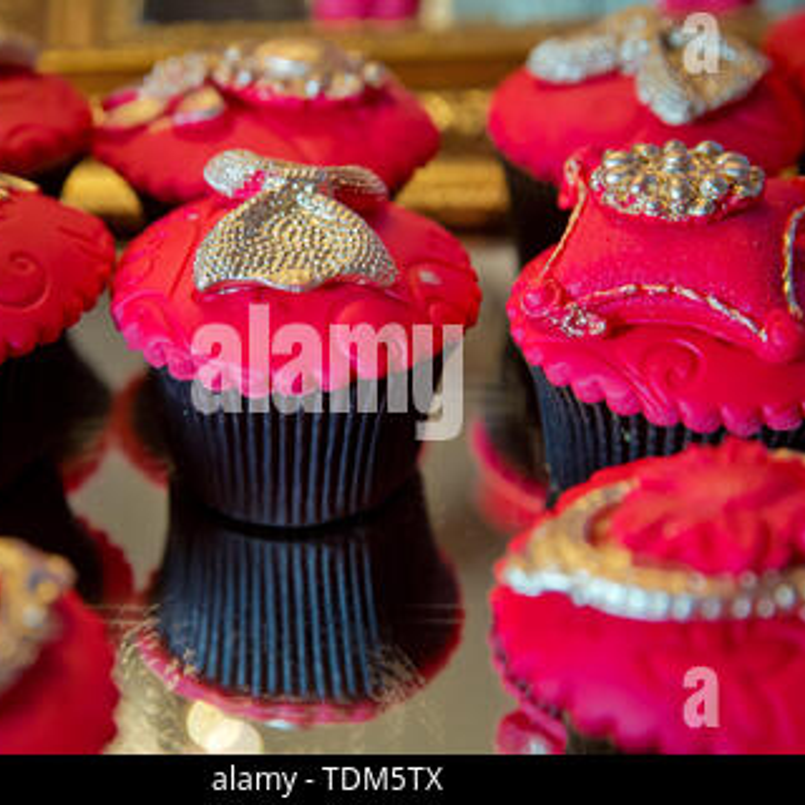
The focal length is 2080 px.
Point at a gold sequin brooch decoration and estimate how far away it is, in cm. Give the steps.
Position in the image: (293, 227)
Edges: (217, 225), (373, 230)
Apparent size = sqrt((373 - 217)^2 + (230 - 225)^2) = 156 px
Real size: about 3.1 cm
Distance = focal length * real size / apparent size = 2080 * 3.1 / 156 = 41.3 cm
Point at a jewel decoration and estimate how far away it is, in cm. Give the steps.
Position in the image: (242, 79)
Edges: (104, 104), (378, 64)
Apparent size = sqrt((378 - 104)^2 + (104 - 64)^2) = 277 px
Real size: about 6.5 cm
Distance = focal length * real size / apparent size = 2080 * 6.5 / 277 = 48.8 cm
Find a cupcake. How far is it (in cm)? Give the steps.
Position in the image: (295, 335)
Edges: (288, 164), (300, 524)
Apparent size = sqrt((300 - 288)^2 + (524 - 164)^2) = 360 px
Real size: about 7.3 cm
Distance = focal length * real size / apparent size = 2080 * 7.3 / 360 = 42.2 cm
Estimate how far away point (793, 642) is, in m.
0.335
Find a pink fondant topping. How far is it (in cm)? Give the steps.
Position in the image: (293, 318)
Edges: (114, 313), (479, 305)
Apparent size = sqrt((479 - 114)^2 + (313 - 305)^2) = 365 px
Real size: about 7.3 cm
Distance = focal length * real size / apparent size = 2080 * 7.3 / 365 = 41.6 cm
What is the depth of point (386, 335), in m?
0.412
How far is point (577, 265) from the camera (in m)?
0.410
